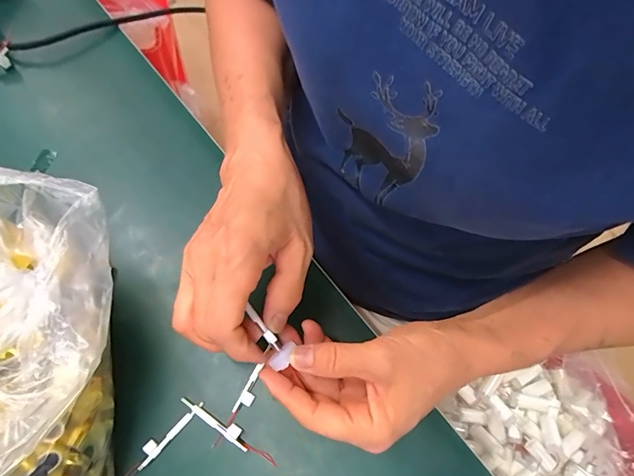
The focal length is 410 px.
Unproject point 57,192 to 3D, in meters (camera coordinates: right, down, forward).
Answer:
(-0.154, -0.025, 0.247)

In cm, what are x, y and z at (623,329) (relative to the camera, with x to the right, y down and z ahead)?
(20.5, 6.3, 27.3)

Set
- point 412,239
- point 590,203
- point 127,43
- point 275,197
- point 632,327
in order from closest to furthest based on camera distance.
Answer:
1. point 590,203
2. point 275,197
3. point 632,327
4. point 412,239
5. point 127,43

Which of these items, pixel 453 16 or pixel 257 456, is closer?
pixel 453 16

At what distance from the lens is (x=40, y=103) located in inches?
16.36

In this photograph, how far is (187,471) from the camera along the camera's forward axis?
0.273m

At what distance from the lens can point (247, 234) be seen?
228 millimetres

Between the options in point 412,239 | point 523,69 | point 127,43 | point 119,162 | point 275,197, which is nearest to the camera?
point 523,69

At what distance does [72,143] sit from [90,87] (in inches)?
2.59

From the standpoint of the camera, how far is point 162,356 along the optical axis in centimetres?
30.6

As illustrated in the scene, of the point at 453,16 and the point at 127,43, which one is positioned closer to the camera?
the point at 453,16

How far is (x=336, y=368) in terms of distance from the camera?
0.761 feet

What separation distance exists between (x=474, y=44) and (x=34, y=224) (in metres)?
0.261

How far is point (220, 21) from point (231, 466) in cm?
33.5

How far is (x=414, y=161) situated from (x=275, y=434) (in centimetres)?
21.0

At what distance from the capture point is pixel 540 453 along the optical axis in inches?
21.11

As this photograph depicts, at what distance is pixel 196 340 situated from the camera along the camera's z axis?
24.4 cm

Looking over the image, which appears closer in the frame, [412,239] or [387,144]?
[387,144]

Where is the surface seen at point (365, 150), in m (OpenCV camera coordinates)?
(0.032, -0.055, 0.278)

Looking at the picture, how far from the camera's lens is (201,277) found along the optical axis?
0.766 ft

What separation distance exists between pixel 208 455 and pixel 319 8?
0.290m

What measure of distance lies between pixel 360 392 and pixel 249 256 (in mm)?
116

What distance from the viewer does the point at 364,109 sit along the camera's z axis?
251 millimetres
